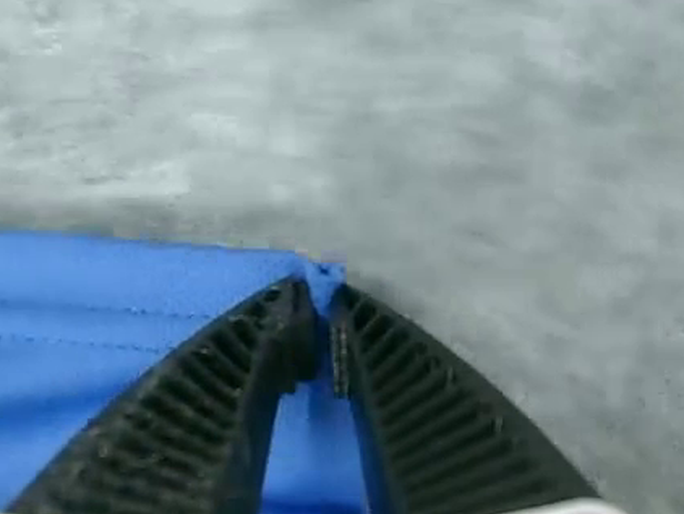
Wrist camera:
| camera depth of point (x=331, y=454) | 0.136 meters |
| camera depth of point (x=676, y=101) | 0.135 meters |
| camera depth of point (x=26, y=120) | 0.131 meters |
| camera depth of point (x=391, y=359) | 0.111 meters |
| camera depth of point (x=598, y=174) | 0.137 meters |
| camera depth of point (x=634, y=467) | 0.147 meters |
